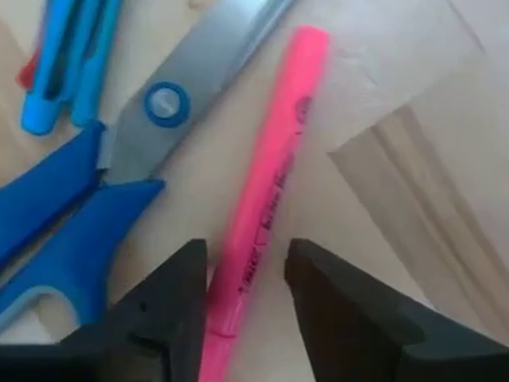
The gap from the gripper tips to the thin pink pen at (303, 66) is around 2 in.
